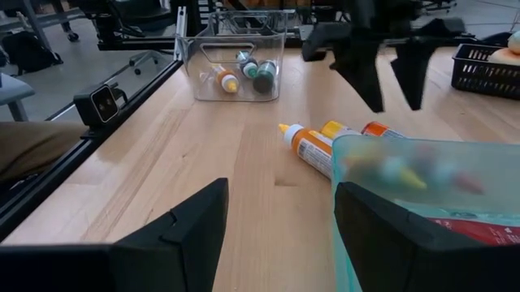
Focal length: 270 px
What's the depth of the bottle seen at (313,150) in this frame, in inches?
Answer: 11.1 in
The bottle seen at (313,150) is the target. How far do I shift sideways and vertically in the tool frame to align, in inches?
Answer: right by 1.9 in, down by 2.0 in
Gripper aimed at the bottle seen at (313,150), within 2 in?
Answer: no
